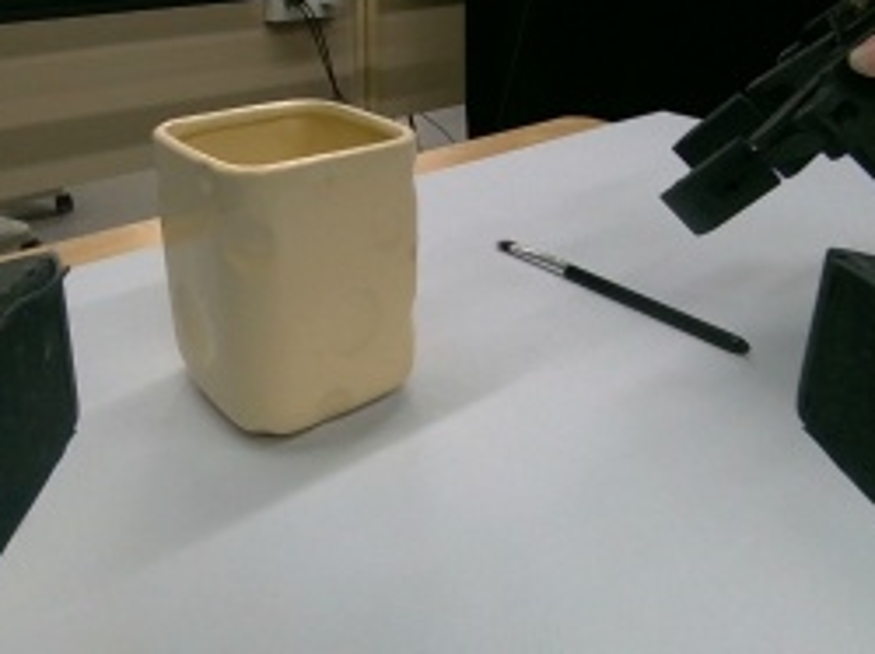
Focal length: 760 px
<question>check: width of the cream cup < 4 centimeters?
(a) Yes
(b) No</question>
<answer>(b) No</answer>
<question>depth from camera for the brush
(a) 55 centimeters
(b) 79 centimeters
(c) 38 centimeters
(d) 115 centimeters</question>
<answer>(c) 38 centimeters</answer>
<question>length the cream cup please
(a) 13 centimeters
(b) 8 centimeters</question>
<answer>(a) 13 centimeters</answer>
